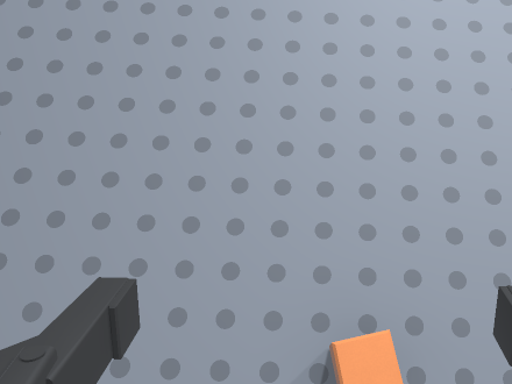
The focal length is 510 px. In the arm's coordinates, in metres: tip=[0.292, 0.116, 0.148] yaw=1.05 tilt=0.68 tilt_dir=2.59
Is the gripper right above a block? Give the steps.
Block: at (365, 369)
Going straight down, the gripper lands at: (311, 339)
Offset right in the image ≈ 0.024 m
Offset up in the image ≈ -0.014 m
Image right, in the arm's axes = (cos(yaw), sin(yaw)) = (cos(1.05), sin(1.05)) = (0.498, 0.867)
Image up, in the arm's axes = (-sin(yaw), cos(yaw)) = (-0.867, 0.498)
Move = offset right · image right + offset up · image up = 0.024 · (0.498, 0.867) + (-0.014) · (-0.867, 0.498) = (0.024, 0.014) m
New position = tip + move = (0.292, 0.116) + (0.024, 0.014) = (0.316, 0.130) m
Distance to move = √(0.024² + 0.014²) = 0.028 m
Lined up (within 0.02 m)? 0.028 ≥ 0.02, so no
